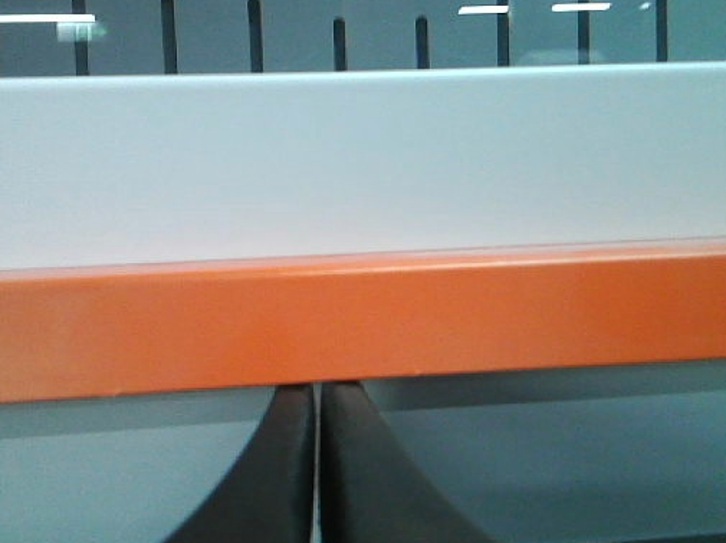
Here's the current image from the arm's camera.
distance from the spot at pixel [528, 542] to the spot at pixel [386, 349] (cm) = 7
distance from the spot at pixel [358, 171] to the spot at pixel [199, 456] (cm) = 7
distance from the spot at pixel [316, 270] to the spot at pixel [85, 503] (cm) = 8
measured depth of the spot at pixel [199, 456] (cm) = 16
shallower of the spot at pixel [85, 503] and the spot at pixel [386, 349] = spot at pixel [386, 349]
